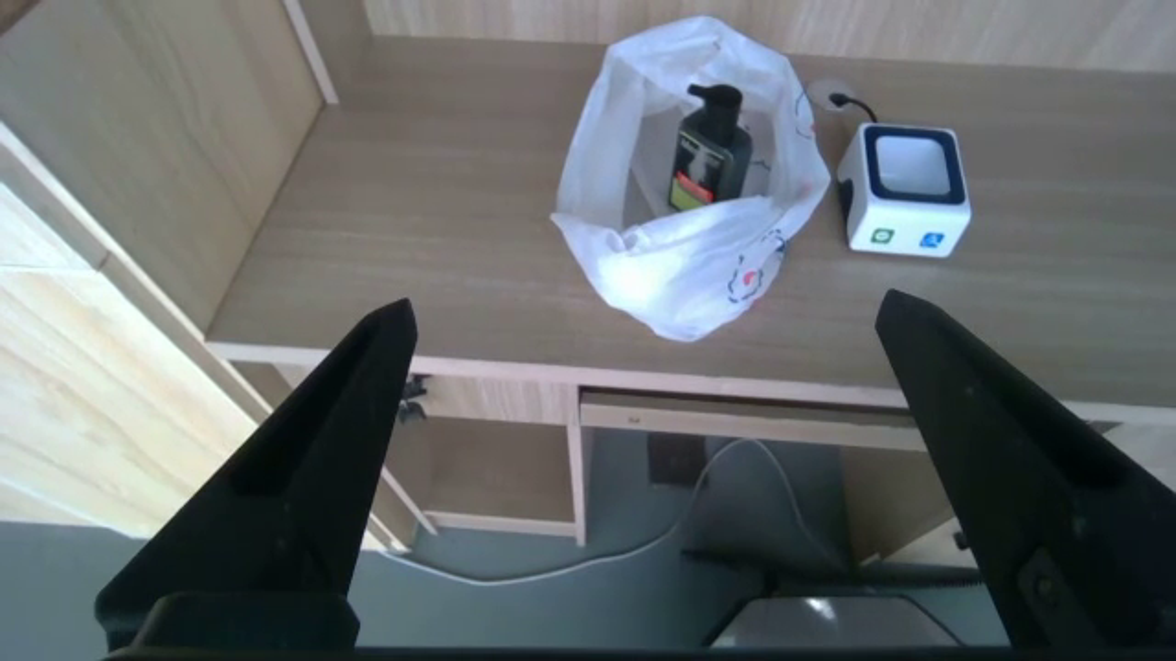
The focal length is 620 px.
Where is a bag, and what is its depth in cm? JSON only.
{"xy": [708, 239], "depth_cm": 43.4}
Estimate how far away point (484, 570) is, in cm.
105.8
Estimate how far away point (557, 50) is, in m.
0.736
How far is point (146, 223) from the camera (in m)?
0.438
